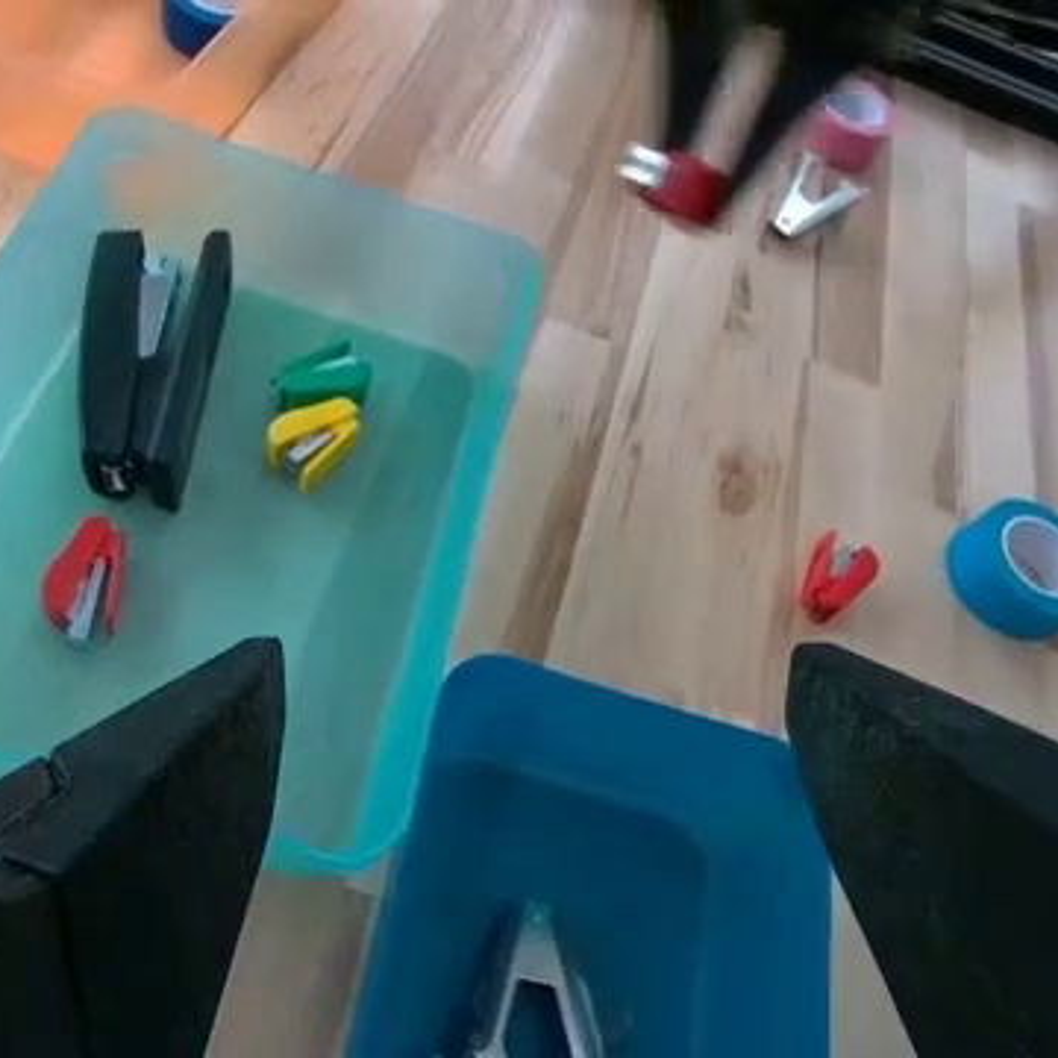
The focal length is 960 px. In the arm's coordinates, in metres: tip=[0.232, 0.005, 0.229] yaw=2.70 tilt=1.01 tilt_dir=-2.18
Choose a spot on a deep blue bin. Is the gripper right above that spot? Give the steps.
Deep blue bin: pixel (609, 806)
Going straight down, the gripper lands at: (301, 1036)
Gap right in the image ≈ 0.104 m
Gap up in the image ≈ 0.079 m
Image right, in the arm's axes = (cos(yaw), sin(yaw)) = (cos(2.70), sin(2.70)) = (-0.904, 0.427)
Image up, in the arm's axes = (-sin(yaw), cos(yaw)) = (-0.427, -0.904)
Move = gap right · image right + gap up · image up = 0.104 · (-0.904, 0.427) + 0.079 · (-0.427, -0.904) = (-0.128, -0.027) m
New position = tip + move = (0.232, 0.005) + (-0.128, -0.027) = (0.104, -0.022) m
Length of the move = √((-0.128)² + (-0.027)²) = 0.131 m
Lined up (within 0.02 m)? 0.131 ≥ 0.02, so no
